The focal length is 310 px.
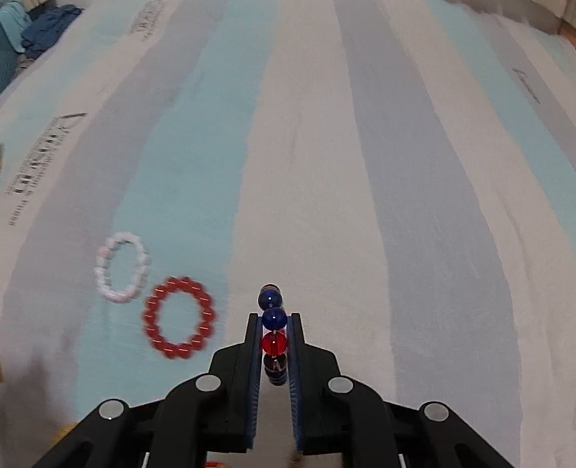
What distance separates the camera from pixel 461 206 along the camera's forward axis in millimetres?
335

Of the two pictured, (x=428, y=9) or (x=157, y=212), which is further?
(x=428, y=9)

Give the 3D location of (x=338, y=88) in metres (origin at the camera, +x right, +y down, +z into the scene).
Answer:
(0.083, -0.240, 0.468)

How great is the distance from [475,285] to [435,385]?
0.377 feet

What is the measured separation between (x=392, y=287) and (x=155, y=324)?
22.3cm

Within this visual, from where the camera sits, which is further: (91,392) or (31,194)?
(31,194)

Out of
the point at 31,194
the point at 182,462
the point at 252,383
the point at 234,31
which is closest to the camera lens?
the point at 182,462

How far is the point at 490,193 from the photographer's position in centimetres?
34.8

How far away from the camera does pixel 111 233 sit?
1.019 ft

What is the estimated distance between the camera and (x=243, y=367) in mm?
83

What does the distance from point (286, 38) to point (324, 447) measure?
68.7cm

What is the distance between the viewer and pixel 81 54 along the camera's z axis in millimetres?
612

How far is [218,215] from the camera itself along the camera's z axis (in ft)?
1.06

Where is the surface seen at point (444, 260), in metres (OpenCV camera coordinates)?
(0.164, 0.026, 0.296)

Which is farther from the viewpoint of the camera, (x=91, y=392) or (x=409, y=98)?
(x=409, y=98)

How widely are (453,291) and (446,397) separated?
10.5 centimetres

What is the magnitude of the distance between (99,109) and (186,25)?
1.186 ft

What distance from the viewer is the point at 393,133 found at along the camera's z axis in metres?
0.41

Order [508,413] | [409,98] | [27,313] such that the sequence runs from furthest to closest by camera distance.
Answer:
[409,98] > [27,313] > [508,413]

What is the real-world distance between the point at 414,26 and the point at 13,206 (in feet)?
3.07

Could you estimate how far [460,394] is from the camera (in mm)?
224

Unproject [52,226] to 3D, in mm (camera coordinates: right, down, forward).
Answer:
(-301, -14, 317)

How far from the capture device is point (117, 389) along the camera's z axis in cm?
22.6
